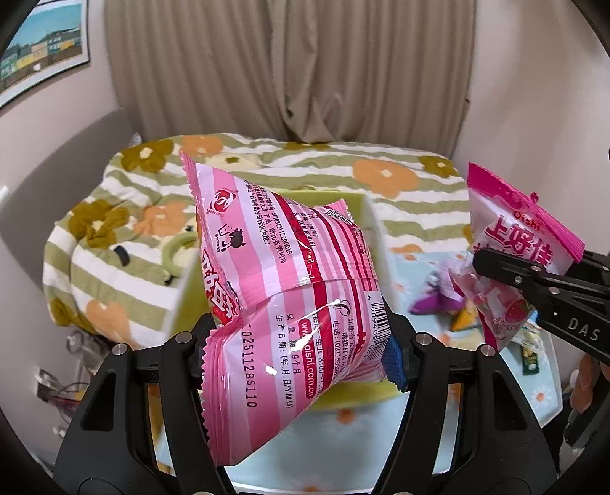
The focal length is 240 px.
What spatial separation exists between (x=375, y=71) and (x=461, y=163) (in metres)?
0.779

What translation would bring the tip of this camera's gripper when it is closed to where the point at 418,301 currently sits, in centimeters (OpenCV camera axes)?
(20.6, 8.5, 23.7)

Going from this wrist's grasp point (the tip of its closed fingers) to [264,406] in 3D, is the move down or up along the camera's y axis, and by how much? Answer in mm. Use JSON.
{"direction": "down", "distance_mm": 19}

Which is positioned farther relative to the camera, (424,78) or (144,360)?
(424,78)

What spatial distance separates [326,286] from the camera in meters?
0.082

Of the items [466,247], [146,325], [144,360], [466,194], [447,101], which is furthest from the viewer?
[447,101]

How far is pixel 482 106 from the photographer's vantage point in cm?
89.4

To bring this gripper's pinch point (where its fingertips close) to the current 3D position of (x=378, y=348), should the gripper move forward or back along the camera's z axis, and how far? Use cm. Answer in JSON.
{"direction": "back", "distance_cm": 4.2}

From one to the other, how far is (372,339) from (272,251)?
2.06 inches

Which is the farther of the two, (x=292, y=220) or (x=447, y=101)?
(x=447, y=101)

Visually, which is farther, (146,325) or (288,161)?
(288,161)

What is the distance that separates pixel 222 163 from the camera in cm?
107.2

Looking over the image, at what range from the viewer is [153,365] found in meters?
0.062

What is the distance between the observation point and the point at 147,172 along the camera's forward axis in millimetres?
954

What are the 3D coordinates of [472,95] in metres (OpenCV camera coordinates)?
(1.033, -0.846, 0.952)

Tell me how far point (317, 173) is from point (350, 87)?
0.563 meters

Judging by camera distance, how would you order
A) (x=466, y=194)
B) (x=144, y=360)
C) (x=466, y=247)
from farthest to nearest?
(x=466, y=194)
(x=466, y=247)
(x=144, y=360)

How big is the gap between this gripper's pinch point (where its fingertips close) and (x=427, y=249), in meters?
0.764

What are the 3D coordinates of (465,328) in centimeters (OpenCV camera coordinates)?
(30.4, 17.5, 33.4)

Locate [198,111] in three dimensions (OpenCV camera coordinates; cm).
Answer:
(-64.9, -76.5, 121.0)

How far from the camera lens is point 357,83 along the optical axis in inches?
42.15

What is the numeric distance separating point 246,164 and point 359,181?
542 millimetres

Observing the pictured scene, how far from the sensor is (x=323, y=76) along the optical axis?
3.436ft

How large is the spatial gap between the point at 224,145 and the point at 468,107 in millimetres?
1513

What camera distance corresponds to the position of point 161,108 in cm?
114.0

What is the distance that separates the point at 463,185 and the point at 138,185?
1617 millimetres

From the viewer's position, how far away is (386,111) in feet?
4.046
